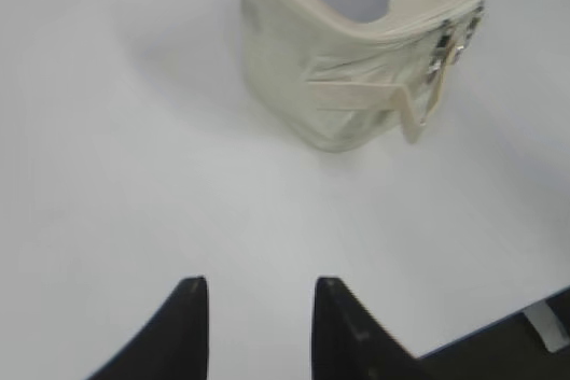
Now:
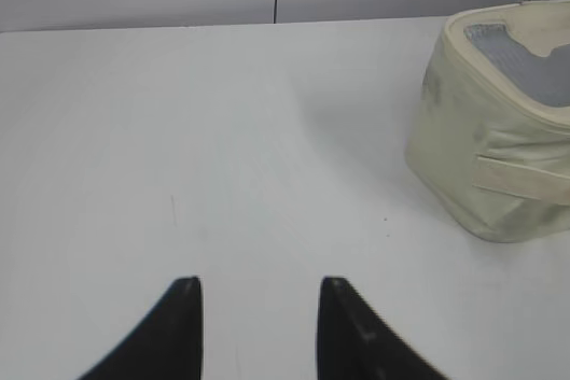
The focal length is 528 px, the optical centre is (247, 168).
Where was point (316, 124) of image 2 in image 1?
[146, 67]
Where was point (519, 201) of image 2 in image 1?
[351, 114]
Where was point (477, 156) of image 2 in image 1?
[306, 81]
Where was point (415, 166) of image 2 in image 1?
[254, 92]
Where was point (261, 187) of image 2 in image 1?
[104, 154]
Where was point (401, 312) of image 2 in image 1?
[268, 246]
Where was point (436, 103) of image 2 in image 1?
[259, 31]
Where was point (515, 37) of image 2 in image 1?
out of view
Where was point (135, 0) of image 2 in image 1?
out of view
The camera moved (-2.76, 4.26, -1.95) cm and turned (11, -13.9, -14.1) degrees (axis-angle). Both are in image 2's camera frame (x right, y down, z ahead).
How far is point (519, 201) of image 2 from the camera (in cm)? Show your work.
Match in image 1: (351, 114)
Lens distortion: small
With the camera's turn undone = (351, 114) rotated by (-11, 13.9, 14.1) degrees = (492, 261)
Disparity in y = 261 - 201 = 60 px
Pixels from centre = 261 - 168 = 93 px
Depth = (focal length * move down - pixels from centre * move ahead) / disparity = (528 * 4.26 - 93 * (-1.95)) / 60 = (2249.28 - (-181.35)) / 60 = 2430.63 / 60 = 40.5 cm
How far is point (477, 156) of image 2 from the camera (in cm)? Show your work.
Match in image 1: (306, 81)
Lens distortion: small
With the camera's turn undone = (306, 81) rotated by (-11, 13.9, 14.1) degrees = (448, 215)
Disparity in y = 215 - 156 = 59 px
Pixels from centre = 215 - 168 = 47 px
Depth = (focal length * move down - pixels from centre * move ahead) / disparity = (528 * 4.26 - 47 * (-1.95)) / 59 = (2249.28 - (-91.65)) / 59 = 2340.93 / 59 = 39.7 cm
